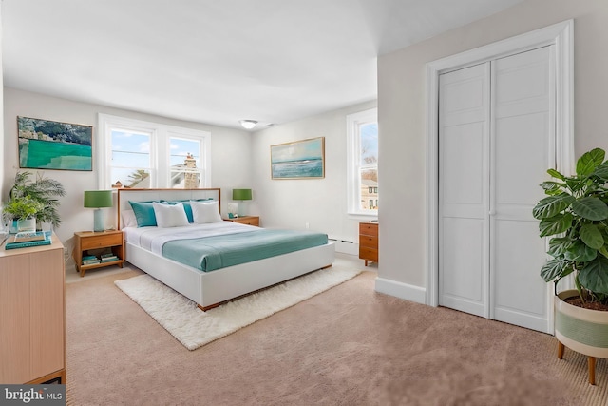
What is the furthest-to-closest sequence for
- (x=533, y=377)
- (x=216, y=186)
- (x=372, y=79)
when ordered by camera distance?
(x=216, y=186), (x=372, y=79), (x=533, y=377)

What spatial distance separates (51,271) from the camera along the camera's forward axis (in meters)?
1.57

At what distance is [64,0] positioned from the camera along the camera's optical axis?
2.09 metres

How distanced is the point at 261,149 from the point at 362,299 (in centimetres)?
438

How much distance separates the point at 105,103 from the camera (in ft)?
14.3

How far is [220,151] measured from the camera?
610 centimetres

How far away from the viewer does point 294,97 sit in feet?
14.1

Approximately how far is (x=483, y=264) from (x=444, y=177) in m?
0.85

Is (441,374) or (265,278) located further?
(265,278)

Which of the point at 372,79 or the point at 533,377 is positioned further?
the point at 372,79

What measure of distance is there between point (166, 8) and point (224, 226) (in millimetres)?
3121

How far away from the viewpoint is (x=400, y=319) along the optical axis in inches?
99.1

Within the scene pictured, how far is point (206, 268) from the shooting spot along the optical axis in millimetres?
2709

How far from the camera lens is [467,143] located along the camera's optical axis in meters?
2.56

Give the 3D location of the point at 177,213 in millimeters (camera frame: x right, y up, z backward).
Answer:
(-2022, -167, -4531)

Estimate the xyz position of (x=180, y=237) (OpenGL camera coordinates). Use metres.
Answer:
(-1.60, -0.44, -3.67)

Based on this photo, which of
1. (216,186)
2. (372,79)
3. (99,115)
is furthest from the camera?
(216,186)

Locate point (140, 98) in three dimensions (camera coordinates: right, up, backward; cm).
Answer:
(-241, 153, -417)

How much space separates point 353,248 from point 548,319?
9.47ft

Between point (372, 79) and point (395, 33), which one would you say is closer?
point (395, 33)

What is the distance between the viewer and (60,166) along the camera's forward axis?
4.10m

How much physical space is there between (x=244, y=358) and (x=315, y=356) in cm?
49

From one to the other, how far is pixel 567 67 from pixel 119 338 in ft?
12.8
